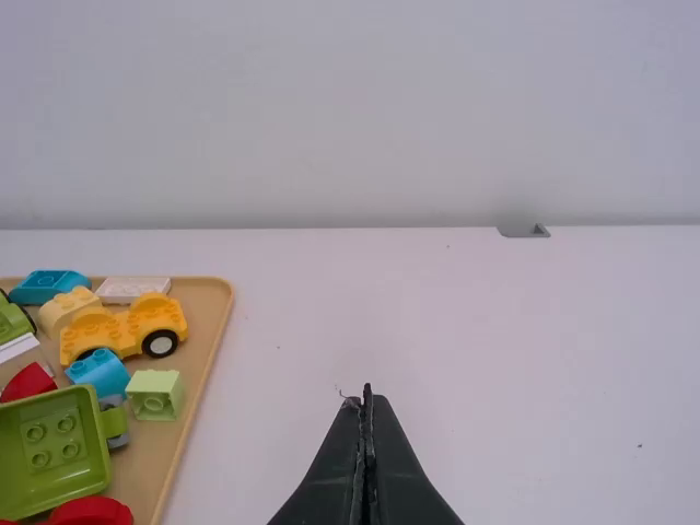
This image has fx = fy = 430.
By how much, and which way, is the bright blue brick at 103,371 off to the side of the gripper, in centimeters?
That's 18.7 centimeters to the left.
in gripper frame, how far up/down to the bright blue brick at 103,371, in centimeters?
It's 13.1 centimeters down in the gripper's frame.
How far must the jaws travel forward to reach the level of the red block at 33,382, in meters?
0.160 meters.
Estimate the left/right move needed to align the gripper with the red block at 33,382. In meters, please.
It comes to 0.229 meters to the left.
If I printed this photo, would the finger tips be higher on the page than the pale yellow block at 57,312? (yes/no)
No.
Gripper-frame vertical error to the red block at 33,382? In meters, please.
In the gripper frame, the vertical correction needed to align with the red block at 33,382 is 0.130 meters down.
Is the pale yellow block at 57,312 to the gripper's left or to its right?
It's left for the pale yellow block at 57,312.
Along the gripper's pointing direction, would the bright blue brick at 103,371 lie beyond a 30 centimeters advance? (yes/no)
No.
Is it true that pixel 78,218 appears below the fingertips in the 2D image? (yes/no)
No.
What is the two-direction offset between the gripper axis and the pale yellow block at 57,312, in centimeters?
Shift 27.2 centimeters to the left and 13.1 centimeters down.
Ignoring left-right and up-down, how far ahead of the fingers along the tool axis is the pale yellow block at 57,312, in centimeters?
Looks like 25.3 centimeters.
